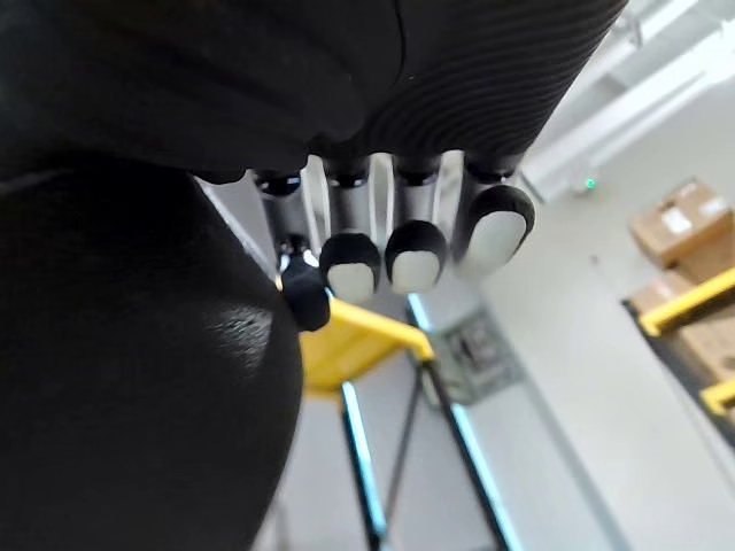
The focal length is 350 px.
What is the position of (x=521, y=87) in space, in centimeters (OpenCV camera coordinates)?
(3.2, -4.0, 6.9)

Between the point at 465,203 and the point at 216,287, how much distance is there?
0.075m

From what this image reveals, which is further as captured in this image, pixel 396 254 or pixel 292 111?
pixel 396 254

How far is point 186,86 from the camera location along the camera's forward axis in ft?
0.153

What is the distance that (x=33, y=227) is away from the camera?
49mm

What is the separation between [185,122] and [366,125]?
4.1 centimetres

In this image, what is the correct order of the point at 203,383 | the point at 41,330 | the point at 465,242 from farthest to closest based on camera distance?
the point at 465,242, the point at 203,383, the point at 41,330

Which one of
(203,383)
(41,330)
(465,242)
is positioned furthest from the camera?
(465,242)

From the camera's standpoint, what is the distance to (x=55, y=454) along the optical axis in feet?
0.188

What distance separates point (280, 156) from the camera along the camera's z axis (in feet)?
0.218

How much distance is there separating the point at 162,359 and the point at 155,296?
0.011 m

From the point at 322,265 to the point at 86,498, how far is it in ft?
0.253

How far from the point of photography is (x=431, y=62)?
6.2 cm

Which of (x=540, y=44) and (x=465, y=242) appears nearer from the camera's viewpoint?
(x=540, y=44)

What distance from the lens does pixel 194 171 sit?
67mm

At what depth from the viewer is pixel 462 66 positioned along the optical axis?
0.063 m

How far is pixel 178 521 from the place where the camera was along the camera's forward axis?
0.073 m

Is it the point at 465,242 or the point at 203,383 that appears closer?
the point at 203,383

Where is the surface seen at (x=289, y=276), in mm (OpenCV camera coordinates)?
(-22, -4, 111)

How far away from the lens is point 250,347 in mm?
84

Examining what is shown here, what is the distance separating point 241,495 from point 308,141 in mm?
85

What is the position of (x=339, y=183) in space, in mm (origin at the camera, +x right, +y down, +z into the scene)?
(-6, -32, 105)
